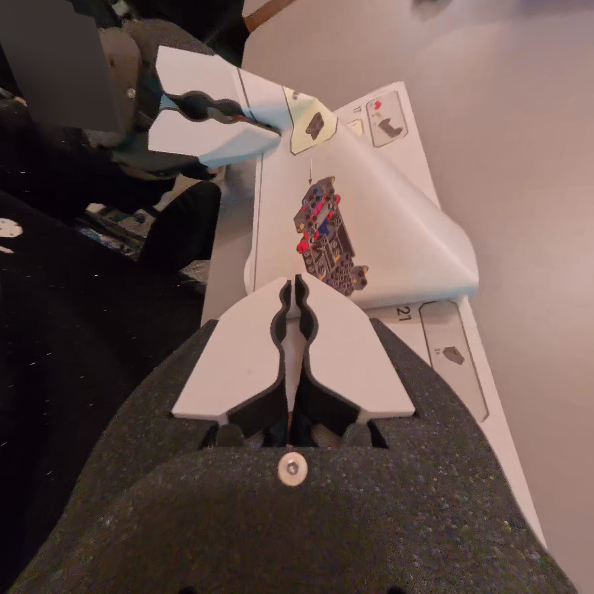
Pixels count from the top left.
Relative to the camera, pixel 24,286 sits at a depth of 19.1 cm.
Measured from the camera, pixel 53,299 is 20.0 cm away.
Pixel 95,235 has a depth from the camera of 37.0 cm.
Pixel 452,409 lies at roughly 6.4 cm from the camera.
